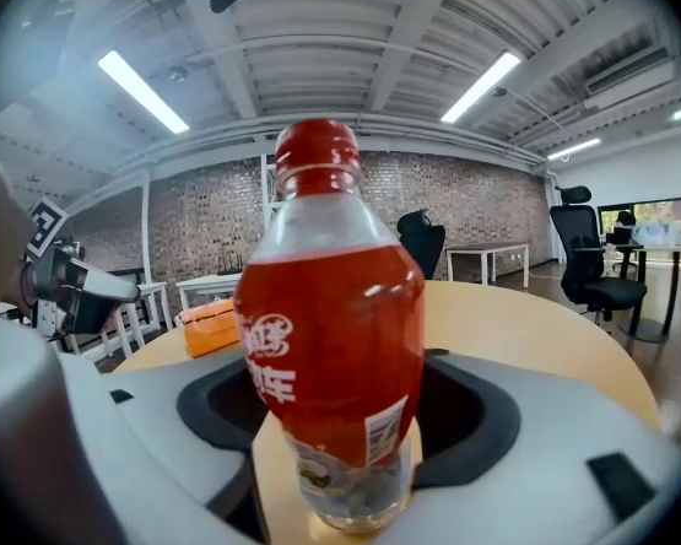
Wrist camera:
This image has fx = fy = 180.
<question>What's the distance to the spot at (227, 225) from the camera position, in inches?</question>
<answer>85.0 in</answer>
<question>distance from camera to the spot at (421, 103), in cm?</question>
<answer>182.7 cm</answer>
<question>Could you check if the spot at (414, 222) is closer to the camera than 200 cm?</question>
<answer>Yes</answer>
